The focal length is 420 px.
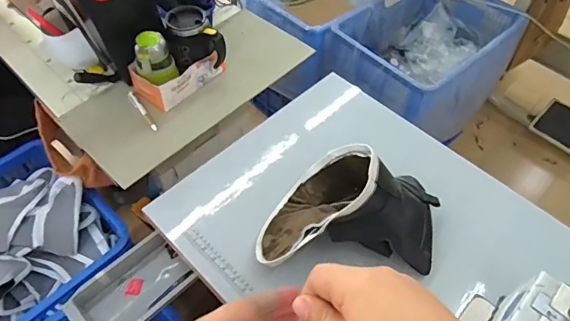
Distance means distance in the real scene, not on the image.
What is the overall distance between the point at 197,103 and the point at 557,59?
5.668 feet

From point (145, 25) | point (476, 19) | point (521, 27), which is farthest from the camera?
point (476, 19)

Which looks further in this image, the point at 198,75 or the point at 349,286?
the point at 198,75

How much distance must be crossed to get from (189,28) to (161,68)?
10.0 centimetres

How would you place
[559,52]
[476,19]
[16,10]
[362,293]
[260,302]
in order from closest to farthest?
[362,293]
[260,302]
[16,10]
[476,19]
[559,52]

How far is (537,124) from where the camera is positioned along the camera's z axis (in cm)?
187.4

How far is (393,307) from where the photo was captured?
22.6 cm

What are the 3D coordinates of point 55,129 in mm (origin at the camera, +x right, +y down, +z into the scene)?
(-510, -68, 933)

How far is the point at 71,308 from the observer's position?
72.5cm

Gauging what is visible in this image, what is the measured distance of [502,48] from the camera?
135.6 cm

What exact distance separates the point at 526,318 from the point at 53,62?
1.049 metres

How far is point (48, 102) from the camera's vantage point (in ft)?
3.047

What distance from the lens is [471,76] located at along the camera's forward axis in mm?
1286

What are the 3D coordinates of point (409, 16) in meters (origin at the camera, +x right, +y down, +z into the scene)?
(0.504, -0.580, 1.701)

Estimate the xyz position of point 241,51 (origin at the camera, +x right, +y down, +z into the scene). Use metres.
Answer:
(-0.101, -0.255, 0.984)

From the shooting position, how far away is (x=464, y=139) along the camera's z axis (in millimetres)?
1975

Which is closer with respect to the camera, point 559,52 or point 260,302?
point 260,302

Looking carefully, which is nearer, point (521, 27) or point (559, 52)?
point (521, 27)

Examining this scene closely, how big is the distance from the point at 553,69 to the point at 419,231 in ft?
5.364

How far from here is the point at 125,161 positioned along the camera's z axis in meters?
0.804

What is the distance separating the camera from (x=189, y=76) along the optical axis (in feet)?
2.917

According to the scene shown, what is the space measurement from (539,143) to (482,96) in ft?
1.651

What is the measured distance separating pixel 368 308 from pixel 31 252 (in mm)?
926
